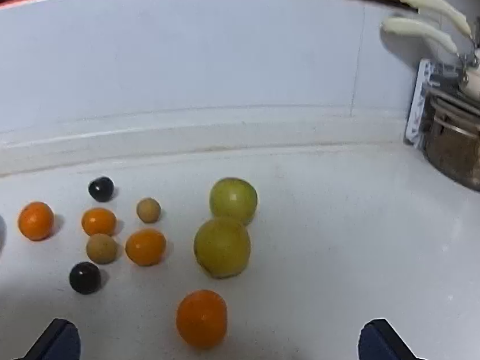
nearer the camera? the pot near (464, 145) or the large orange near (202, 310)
the large orange
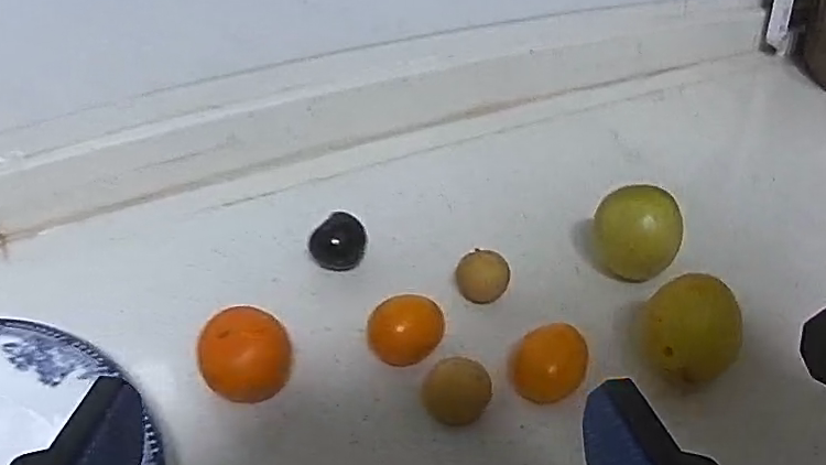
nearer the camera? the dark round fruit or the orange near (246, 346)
the orange
